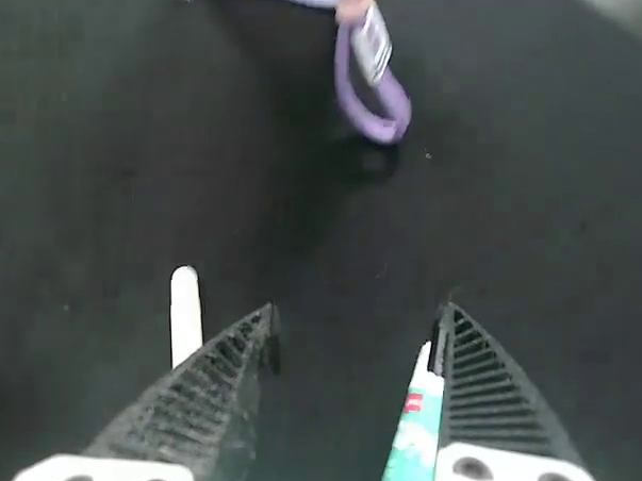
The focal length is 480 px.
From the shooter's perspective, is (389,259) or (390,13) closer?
(389,259)

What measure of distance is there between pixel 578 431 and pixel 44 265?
255 millimetres

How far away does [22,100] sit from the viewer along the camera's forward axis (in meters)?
0.26

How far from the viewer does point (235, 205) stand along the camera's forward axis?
249 millimetres

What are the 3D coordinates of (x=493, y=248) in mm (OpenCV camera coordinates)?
(91, 4, 256)

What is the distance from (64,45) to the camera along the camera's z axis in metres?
0.28

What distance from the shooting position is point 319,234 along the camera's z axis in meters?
0.25

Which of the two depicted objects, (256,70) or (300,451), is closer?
(300,451)

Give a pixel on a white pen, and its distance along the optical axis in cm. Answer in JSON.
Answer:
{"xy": [184, 309], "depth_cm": 21.2}

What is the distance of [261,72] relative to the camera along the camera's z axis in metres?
0.29

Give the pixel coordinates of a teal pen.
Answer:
[414,427]

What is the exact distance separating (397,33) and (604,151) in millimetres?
149

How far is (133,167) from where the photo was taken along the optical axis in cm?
25.2

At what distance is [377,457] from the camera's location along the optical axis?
204 millimetres

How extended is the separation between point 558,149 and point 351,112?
129 millimetres

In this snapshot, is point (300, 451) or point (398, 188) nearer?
point (300, 451)

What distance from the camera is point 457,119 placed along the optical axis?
11.56 inches

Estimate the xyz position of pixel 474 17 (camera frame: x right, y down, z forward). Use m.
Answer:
(0.107, -0.156, 0.339)

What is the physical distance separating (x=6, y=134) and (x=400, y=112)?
21.0 centimetres
